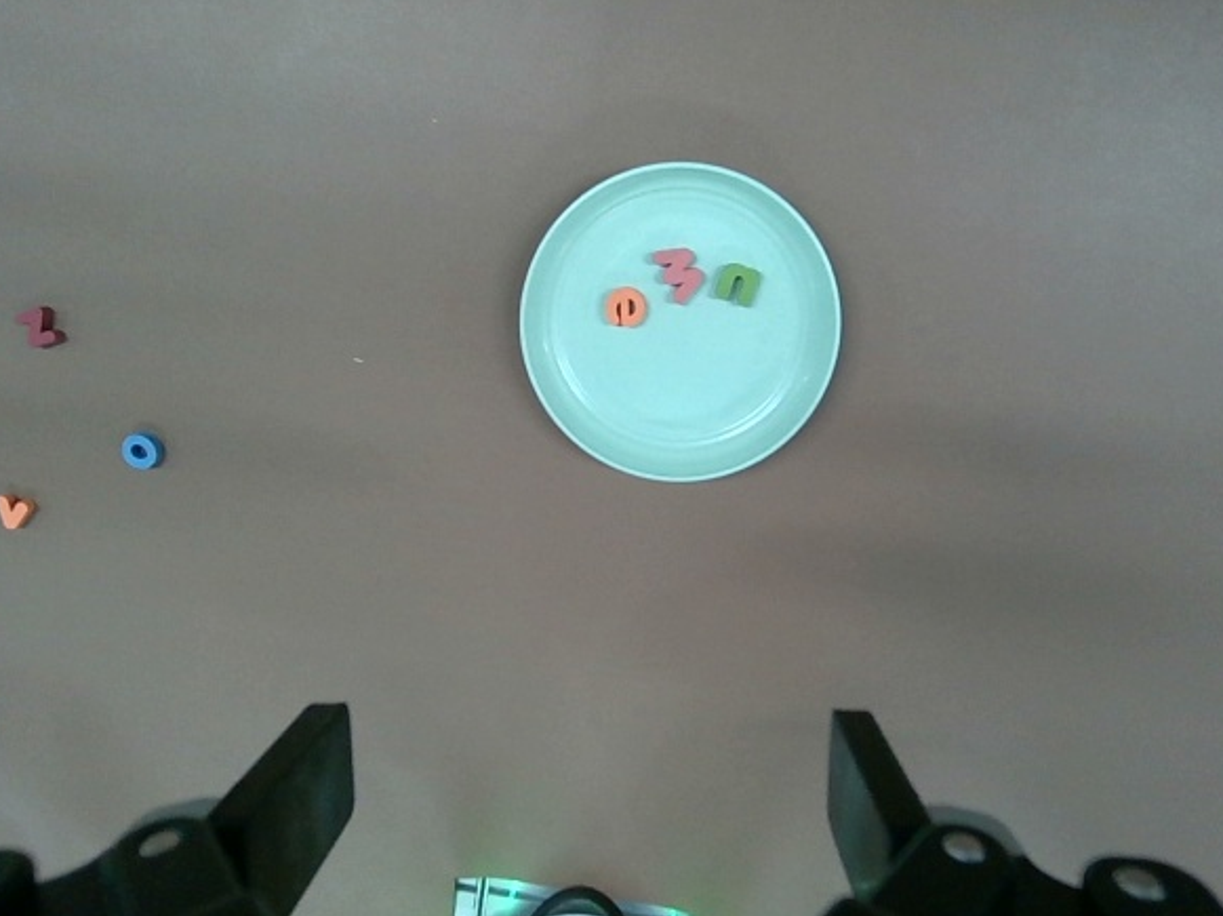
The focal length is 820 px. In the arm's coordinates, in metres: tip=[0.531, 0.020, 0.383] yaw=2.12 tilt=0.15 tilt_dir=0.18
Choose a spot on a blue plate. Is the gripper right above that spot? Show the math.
Blue plate: at (691, 394)
Going straight down, the gripper lands at: (661, 371)
Gap right in the picture ≈ 0.020 m
Gap up in the picture ≈ -0.016 m
Picture right, in the arm's axes = (cos(yaw), sin(yaw)) = (cos(2.12), sin(2.12)) = (-0.522, 0.853)
Picture up, in the arm's axes = (-sin(yaw), cos(yaw)) = (-0.853, -0.522)
Move = gap right · picture right + gap up · picture up = 0.020 · (-0.522, 0.853) + (-0.016) · (-0.853, -0.522) = (0.003, 0.025) m
Goal = tip + move = (0.531, 0.020) + (0.003, 0.025) = (0.534, 0.045) m
Distance to move = √(0.003² + 0.025²) = 0.025 m
Lined up (within 0.02 m)? 0.025 ≥ 0.02, so no
